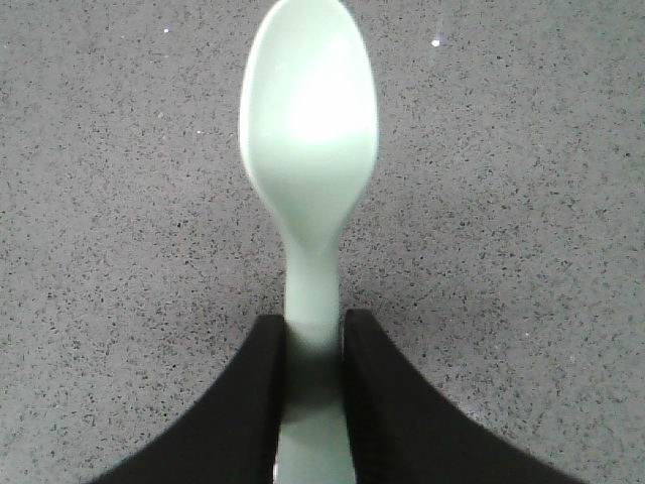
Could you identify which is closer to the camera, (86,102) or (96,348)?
(96,348)

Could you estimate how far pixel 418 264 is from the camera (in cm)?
34.3

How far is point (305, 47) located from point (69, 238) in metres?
0.28

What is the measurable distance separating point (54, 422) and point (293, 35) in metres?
0.30

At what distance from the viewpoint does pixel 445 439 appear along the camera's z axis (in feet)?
0.23

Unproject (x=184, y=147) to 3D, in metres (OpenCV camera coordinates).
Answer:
(-0.095, -0.054, 0.376)

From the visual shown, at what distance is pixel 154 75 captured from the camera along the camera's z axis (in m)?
0.39

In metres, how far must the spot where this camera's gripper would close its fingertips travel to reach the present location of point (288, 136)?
0.05

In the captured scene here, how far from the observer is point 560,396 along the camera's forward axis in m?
0.32

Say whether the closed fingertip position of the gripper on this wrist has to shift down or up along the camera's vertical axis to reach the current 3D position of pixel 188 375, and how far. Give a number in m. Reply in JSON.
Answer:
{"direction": "down", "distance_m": 0.073}

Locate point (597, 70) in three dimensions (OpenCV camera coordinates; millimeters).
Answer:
(213, -112, 375)

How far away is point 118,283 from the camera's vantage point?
0.35 m

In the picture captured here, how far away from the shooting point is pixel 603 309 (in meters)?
0.33

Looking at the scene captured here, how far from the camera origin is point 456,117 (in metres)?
0.37

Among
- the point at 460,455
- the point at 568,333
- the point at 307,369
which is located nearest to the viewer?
the point at 460,455

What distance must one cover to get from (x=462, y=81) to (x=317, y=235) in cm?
30.8

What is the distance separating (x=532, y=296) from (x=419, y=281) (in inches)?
2.91

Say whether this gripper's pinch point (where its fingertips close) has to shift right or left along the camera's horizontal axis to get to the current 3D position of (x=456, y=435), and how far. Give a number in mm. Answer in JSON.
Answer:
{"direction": "right", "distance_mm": 20}

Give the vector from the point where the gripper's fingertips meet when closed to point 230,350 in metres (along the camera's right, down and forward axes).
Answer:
(-0.055, 0.057, 0.214)

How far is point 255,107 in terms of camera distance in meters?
0.13

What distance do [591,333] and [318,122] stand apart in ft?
0.91

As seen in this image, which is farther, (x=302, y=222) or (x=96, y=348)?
(x=96, y=348)

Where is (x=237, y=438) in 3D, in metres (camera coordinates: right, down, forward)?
(-0.010, 0.030, 0.069)

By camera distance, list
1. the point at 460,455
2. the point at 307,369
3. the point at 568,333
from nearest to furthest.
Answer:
the point at 460,455
the point at 307,369
the point at 568,333

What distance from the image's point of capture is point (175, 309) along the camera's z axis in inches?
13.54

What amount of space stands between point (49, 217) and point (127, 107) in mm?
100

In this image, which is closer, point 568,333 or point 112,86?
point 568,333
